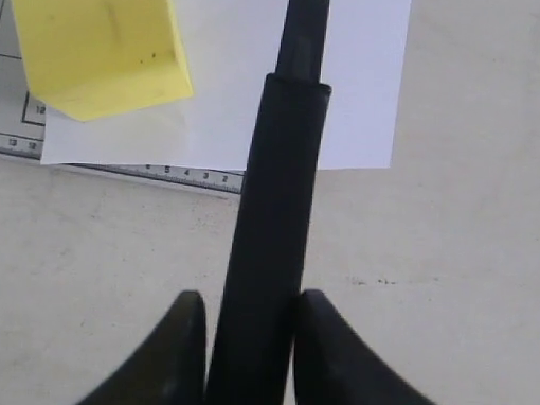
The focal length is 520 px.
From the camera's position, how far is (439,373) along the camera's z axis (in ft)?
0.994

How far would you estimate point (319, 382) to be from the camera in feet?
0.303

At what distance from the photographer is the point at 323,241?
30.5cm

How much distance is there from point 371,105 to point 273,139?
0.206 meters

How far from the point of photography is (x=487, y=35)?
12.24 inches

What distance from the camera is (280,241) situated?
111 mm

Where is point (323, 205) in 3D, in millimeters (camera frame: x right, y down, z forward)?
(31, 2, 306)

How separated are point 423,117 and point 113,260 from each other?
199 millimetres

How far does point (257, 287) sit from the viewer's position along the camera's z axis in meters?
0.109

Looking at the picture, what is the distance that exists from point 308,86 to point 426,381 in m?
0.237

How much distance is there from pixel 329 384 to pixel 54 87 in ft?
0.575

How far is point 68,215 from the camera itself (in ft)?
0.996

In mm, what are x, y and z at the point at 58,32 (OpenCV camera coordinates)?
(-86, -69, 209)

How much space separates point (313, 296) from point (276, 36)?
0.187 m

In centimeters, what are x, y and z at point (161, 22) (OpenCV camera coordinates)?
(-4.4, -7.3, 21.0)

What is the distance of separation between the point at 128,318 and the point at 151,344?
223 millimetres

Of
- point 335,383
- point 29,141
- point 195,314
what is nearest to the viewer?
point 335,383

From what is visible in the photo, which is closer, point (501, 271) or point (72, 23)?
point (72, 23)

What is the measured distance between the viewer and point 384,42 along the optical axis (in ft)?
1.016

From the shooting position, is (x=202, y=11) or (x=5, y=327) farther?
(x=5, y=327)

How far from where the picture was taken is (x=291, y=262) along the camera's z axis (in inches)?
4.37

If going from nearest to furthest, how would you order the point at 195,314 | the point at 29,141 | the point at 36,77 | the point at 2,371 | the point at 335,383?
the point at 335,383
the point at 195,314
the point at 36,77
the point at 29,141
the point at 2,371
